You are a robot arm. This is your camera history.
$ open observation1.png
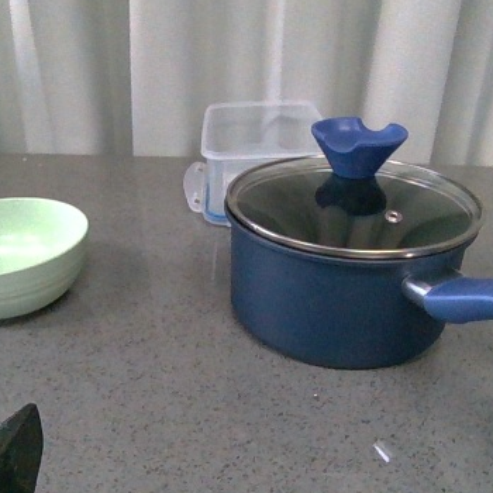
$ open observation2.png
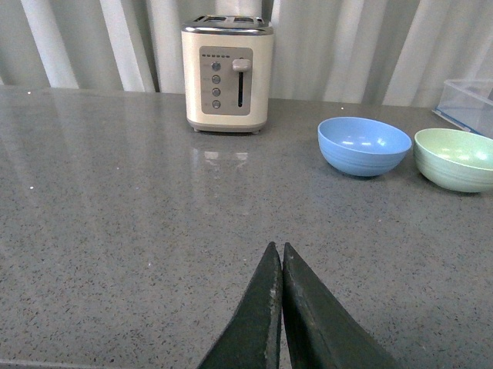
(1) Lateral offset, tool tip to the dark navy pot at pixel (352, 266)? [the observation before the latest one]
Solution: The left/right gap between the gripper fingers and the dark navy pot at pixel (352, 266) measures 7.0 centimeters to the right.
